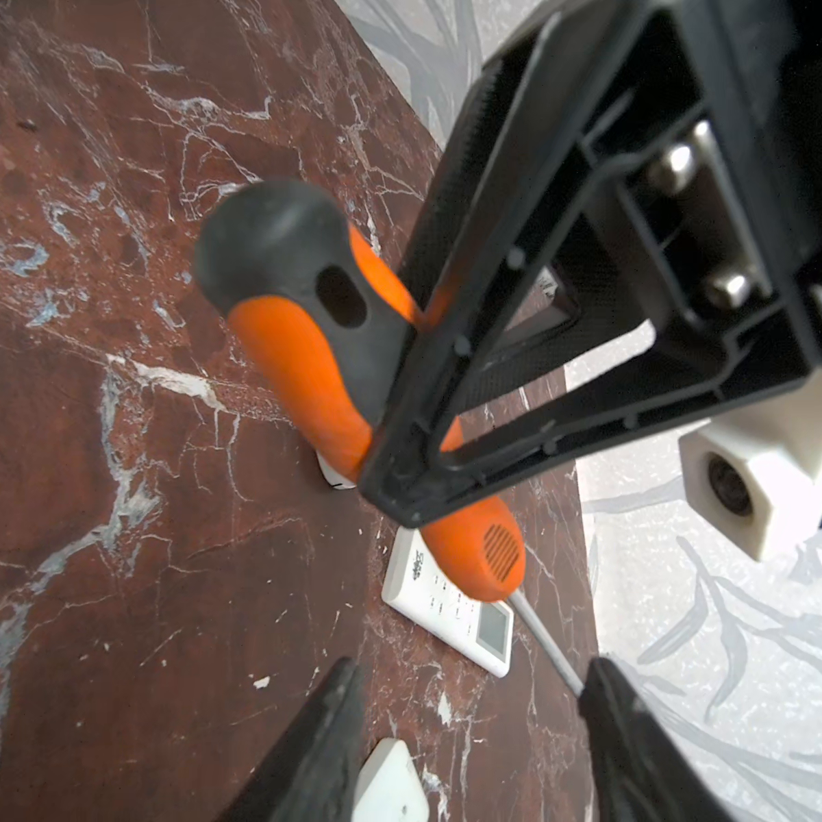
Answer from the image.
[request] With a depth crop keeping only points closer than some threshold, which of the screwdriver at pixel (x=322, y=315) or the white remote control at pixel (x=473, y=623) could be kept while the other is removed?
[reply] the screwdriver
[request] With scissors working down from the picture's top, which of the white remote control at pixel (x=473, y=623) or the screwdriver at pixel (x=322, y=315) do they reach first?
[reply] the screwdriver
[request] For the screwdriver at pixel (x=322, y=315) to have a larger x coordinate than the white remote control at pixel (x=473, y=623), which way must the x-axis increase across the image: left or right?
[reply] left
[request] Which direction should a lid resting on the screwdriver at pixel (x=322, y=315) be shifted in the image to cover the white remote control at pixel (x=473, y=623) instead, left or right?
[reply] right
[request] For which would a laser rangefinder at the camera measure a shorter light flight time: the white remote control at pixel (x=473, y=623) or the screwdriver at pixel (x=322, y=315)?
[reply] the screwdriver
